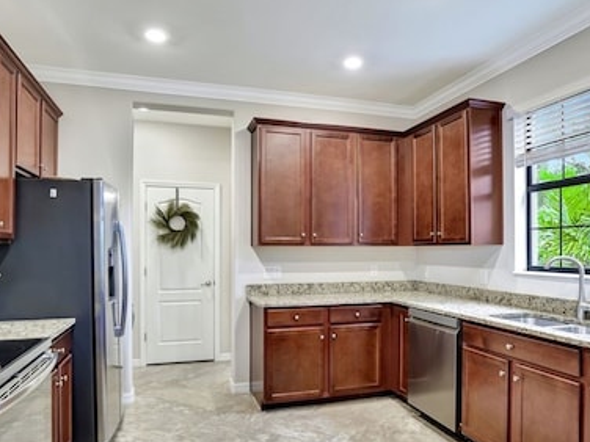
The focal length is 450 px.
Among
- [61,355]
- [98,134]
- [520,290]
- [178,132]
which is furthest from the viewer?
[178,132]

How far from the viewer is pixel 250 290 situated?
418 cm

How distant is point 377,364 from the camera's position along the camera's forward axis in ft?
12.7

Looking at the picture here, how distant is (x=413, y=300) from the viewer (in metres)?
3.75

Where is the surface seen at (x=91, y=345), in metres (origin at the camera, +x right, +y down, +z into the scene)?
(-1.27, 0.79, 2.86)

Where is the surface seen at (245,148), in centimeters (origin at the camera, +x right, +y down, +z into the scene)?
(-45, -66, 429)

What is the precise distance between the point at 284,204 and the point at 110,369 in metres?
1.90

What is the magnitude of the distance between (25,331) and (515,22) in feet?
11.4

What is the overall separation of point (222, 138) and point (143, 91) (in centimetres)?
149

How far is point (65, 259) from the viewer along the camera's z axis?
2871mm

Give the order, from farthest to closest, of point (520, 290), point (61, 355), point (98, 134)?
point (98, 134), point (520, 290), point (61, 355)

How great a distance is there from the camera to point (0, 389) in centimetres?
157

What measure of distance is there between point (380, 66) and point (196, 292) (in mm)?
3210

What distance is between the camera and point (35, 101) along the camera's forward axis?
10.8 feet

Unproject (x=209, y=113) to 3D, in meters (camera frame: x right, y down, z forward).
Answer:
(-0.78, -0.97, 4.31)

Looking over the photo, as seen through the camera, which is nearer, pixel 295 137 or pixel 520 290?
pixel 520 290

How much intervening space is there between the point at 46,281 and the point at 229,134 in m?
3.10

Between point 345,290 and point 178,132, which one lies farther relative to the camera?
point 178,132

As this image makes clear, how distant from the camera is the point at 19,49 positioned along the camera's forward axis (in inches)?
138

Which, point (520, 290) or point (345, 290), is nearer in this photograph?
point (520, 290)

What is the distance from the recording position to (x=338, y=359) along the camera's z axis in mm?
3754

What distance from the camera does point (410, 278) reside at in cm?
468

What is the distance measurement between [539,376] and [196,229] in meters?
3.94
